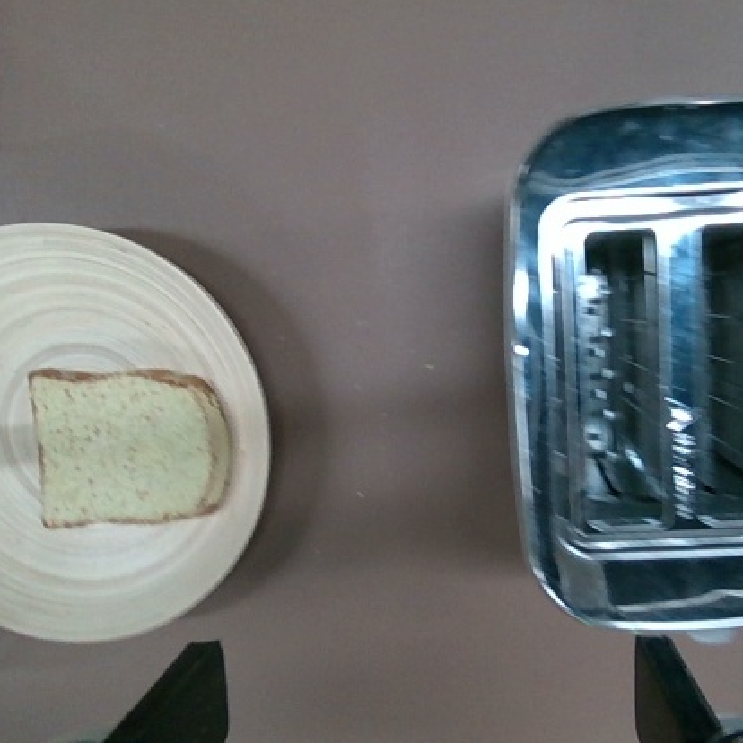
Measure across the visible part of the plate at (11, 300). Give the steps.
Real size ≈ 30.3 cm
Edges: (84, 228), (84, 641)
Size in pixels = 641 - 228 = 413 px
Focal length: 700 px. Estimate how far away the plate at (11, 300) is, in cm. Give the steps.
Distance from the camera = focal length · real size / size in pixels = 700 · 30.3 / 413 = 51.4 cm
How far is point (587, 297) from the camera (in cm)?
32.1
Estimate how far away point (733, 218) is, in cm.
31.1
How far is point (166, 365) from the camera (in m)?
0.505
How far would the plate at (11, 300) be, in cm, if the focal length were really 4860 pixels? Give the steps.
Distance from the camera = focal length · real size / size in pixels = 4860 · 30.3 / 413 = 356.6 cm
